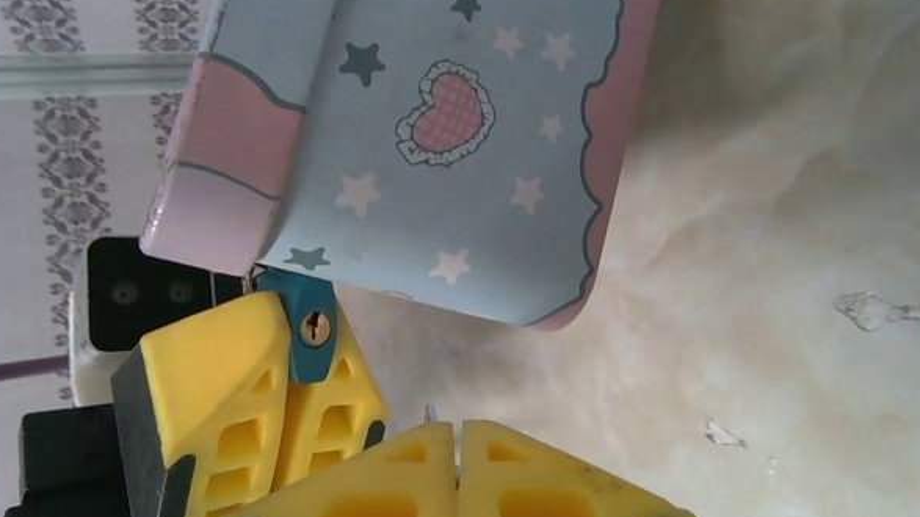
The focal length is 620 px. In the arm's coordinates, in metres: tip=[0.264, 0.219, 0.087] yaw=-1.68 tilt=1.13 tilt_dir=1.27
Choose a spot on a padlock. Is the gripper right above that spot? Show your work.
Padlock: at (311, 332)
Where the gripper would land: (800, 345)
Error right in the picture ≈ -0.060 m
Error up in the picture ≈ -0.005 m (measured parallel to the ground, though from here the point appears above the landing spot)
Picture right, in the arm's axes = (cos(yaw), sin(yaw)) = (cos(-1.68), sin(-1.68)) = (-0.109, -0.994)
Picture up, in the arm's axes = (-sin(yaw), cos(yaw)) = (0.994, -0.109)
Move = error right * picture right + error up * picture up = -0.060 * (-0.109, -0.994) + (-0.005) * (0.994, -0.109) = (0.002, 0.060) m
New position = tip + move = (0.264, 0.219) + (0.002, 0.060) = (0.266, 0.279) m
Length of the move = sqrt(0.002^2 + 0.060^2) = 0.060 m
Lined up (within 0.02 m)? 0.060 >= 0.02, so no
